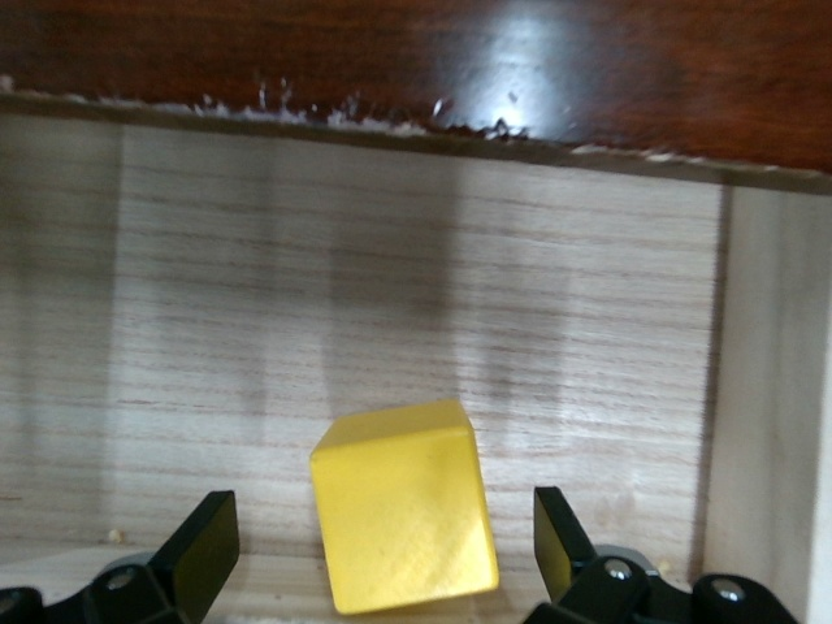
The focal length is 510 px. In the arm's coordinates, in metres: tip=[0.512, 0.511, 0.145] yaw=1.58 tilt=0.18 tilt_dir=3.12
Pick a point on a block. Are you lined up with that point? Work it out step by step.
Block: at (407, 505)
Going straight down, the gripper lands at: (386, 497)
Gap right in the image ≈ 0.007 m
Gap up in the image ≈ 0.003 m
Image right, in the arm's axes = (cos(yaw), sin(yaw)) = (cos(1.58), sin(1.58)) = (-0.009, 1.000)
Image up, in the arm's axes = (-sin(yaw), cos(yaw)) = (-1.000, -0.009)
Move = gap right * image right + gap up * image up = 0.007 * (-0.009, 1.000) + 0.003 * (-1.000, -0.009) = (-0.003, 0.007) m
Goal = tip + move = (0.512, 0.511) + (-0.003, 0.007) = (0.509, 0.518) m
Distance to move = sqrt((-0.003)^2 + 0.007^2) = 0.008 m
Lined up (within 0.02 m)? 0.008 < 0.02, so yes
